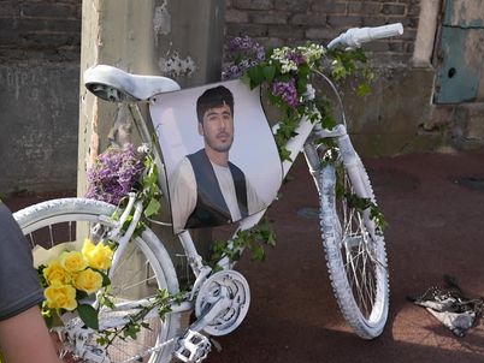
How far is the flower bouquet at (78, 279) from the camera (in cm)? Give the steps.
Edges: (87, 239), (88, 327)
True size ≈ 24.9 cm
Apparent size = √((88 − 87)² + (327 − 239)²) = 88 px
Focal length ≈ 810 px
Depth = focal length × true size / apparent size = 810 × 24.9 / 88 = 229.2 cm
